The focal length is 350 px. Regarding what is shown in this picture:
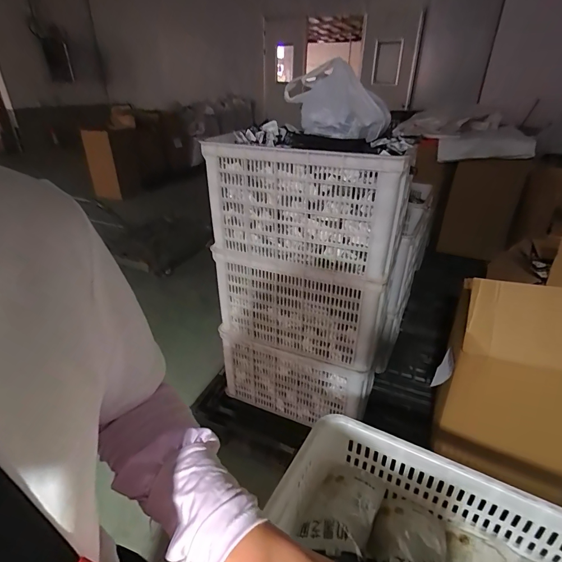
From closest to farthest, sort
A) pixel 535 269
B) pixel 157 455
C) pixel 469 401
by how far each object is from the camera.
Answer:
pixel 157 455
pixel 469 401
pixel 535 269

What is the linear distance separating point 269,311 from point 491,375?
694 mm

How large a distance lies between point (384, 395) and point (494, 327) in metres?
0.723

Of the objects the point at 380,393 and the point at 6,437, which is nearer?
the point at 6,437

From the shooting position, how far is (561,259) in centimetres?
118.3

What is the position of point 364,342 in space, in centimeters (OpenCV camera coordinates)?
(27.1, 19.7, 113.4)

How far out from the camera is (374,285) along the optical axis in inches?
40.45

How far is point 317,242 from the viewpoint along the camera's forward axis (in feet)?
3.392

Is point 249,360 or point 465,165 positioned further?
point 465,165

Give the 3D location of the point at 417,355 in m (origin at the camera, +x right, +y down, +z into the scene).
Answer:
(0.696, 0.382, 1.798)

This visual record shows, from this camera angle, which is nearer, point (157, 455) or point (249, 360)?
point (157, 455)

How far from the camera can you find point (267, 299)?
1.219m

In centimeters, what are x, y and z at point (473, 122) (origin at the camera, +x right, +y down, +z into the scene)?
(127.1, -104.9, 232.7)

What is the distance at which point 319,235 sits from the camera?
40.25 inches

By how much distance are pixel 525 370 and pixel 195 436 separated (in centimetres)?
93.5

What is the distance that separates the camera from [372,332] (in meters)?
1.107

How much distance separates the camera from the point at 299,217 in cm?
101.8

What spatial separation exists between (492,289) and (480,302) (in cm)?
4.3

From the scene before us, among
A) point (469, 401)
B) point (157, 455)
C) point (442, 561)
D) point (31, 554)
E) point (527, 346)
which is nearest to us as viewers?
point (31, 554)

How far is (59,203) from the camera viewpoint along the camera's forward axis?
21.0cm

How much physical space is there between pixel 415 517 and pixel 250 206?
0.842 m

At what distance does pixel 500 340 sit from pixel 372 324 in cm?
34.0

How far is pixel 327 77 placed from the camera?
0.963m
